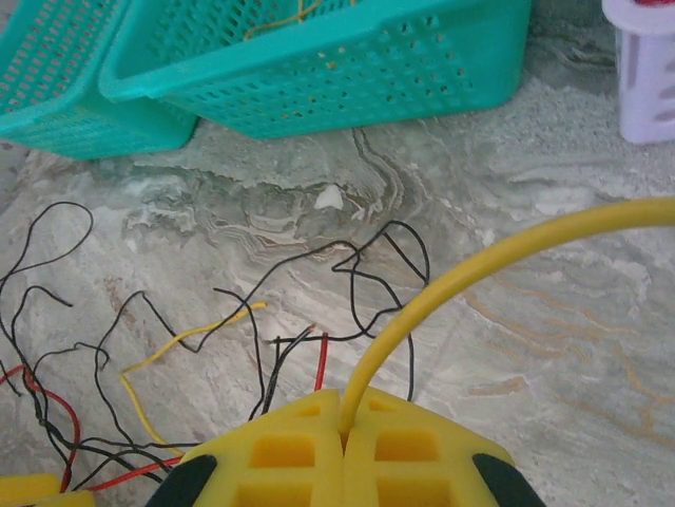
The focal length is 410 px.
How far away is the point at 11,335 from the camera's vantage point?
1.338ft

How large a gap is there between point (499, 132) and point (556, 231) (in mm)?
193

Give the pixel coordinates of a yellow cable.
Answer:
[496, 259]

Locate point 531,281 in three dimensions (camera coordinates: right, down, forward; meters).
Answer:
(0.088, 0.013, 0.188)

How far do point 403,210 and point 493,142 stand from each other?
6.0 centimetres

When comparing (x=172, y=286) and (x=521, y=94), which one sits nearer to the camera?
(x=521, y=94)

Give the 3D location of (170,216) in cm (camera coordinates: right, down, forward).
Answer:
(-14.2, -3.2, 34.6)

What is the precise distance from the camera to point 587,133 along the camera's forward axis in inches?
7.81

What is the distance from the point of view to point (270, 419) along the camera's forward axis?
0.076m

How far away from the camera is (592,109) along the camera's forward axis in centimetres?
20.2

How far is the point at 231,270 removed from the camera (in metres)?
0.286

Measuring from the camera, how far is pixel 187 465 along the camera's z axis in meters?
0.062

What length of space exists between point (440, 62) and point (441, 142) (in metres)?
0.061

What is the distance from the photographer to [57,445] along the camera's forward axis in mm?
312

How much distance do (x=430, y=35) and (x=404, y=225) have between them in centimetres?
9.9

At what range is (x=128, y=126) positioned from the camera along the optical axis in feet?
1.048
